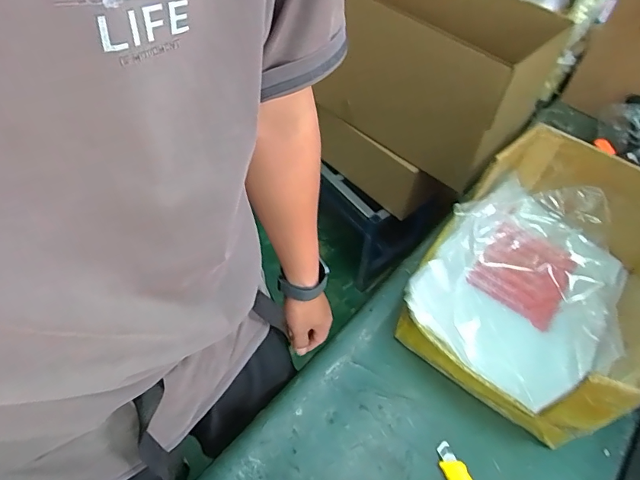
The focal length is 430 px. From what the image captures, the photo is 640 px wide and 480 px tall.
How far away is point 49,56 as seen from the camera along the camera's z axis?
0.549ft

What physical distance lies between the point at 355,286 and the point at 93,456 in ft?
3.928

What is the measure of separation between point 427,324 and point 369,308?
0.434 feet

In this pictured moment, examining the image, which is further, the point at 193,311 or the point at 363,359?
the point at 363,359

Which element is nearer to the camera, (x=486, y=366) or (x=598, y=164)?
(x=486, y=366)

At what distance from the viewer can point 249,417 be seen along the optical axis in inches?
24.96

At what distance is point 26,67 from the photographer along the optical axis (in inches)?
6.50

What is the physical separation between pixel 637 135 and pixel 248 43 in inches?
40.41

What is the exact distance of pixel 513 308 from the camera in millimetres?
710

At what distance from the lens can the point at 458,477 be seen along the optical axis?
0.581 m

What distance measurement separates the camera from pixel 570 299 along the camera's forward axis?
0.710 m

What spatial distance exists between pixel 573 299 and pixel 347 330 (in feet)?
1.279

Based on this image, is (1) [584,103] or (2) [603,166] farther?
(1) [584,103]

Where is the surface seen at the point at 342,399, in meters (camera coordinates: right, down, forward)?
(0.035, 0.240, 0.651)

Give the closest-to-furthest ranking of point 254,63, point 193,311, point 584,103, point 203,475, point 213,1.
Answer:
point 213,1, point 254,63, point 193,311, point 203,475, point 584,103

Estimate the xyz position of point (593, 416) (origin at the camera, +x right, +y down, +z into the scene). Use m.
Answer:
(0.329, 0.213, 0.495)

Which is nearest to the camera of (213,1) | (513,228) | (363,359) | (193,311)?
(213,1)

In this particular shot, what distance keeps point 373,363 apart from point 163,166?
1.751 feet

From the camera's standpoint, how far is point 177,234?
0.274 metres

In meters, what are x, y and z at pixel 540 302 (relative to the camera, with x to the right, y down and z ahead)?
(0.379, 0.108, 0.714)

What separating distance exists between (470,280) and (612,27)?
0.751 m

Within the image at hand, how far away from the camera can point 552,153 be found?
0.713 m

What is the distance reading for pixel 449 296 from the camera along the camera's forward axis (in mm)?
681
